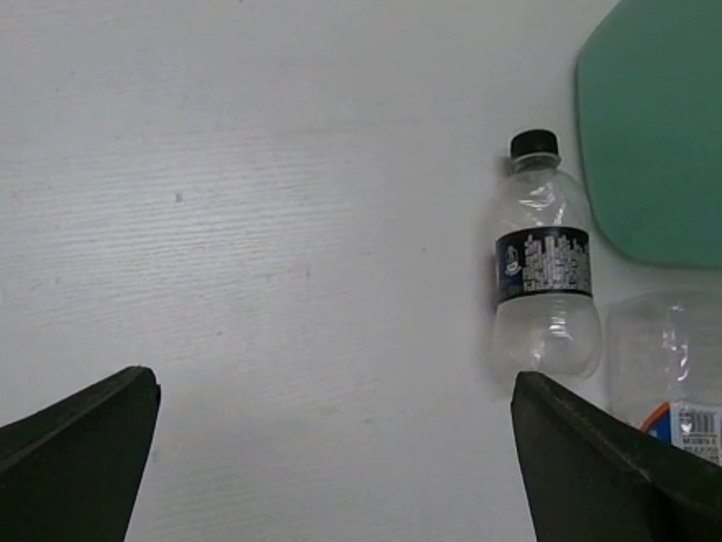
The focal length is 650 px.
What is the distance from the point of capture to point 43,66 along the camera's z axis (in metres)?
0.38

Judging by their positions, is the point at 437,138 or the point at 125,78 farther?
the point at 437,138

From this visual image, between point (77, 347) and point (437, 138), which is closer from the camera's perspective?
point (77, 347)

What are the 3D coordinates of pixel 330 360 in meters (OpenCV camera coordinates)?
(-0.018, 0.055, 0.389)

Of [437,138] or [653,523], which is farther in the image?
[437,138]

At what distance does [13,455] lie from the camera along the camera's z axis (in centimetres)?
9.0

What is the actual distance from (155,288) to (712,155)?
0.31m

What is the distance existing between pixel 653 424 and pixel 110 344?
325mm

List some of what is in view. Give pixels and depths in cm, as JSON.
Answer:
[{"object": "white-labelled bottle", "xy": [686, 388], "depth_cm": 43.5}, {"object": "black-capped bottle", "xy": [545, 273], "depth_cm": 37.4}]

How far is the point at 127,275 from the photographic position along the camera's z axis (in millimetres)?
370

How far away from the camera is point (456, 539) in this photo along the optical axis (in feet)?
1.26

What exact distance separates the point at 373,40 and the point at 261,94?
3.40 inches

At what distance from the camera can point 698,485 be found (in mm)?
79

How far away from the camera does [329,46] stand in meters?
0.43

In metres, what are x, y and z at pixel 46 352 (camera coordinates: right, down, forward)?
(-0.174, 0.045, 0.352)

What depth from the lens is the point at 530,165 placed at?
0.41m

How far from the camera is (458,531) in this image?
38.7 centimetres

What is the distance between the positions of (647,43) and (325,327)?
25.1 cm
